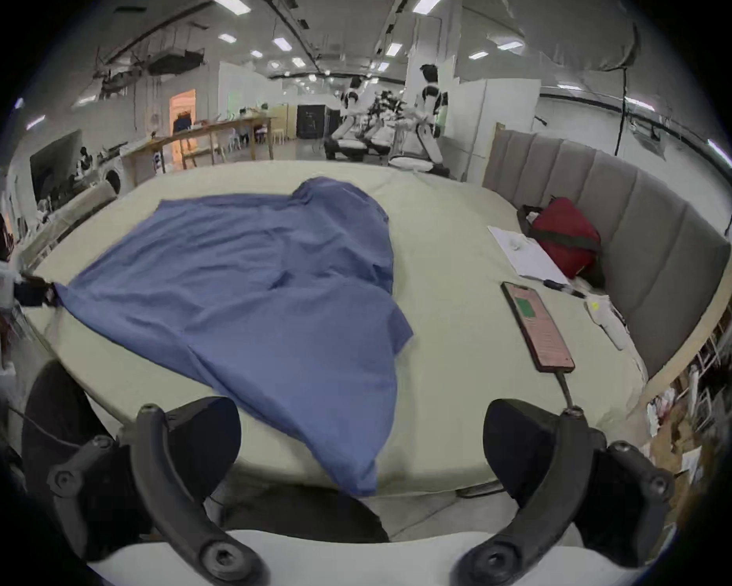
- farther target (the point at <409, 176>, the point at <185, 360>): The point at <409, 176>.
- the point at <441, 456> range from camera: 140 mm.
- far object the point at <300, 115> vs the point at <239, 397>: The point at <300, 115>.
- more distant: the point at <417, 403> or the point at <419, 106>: The point at <419, 106>.
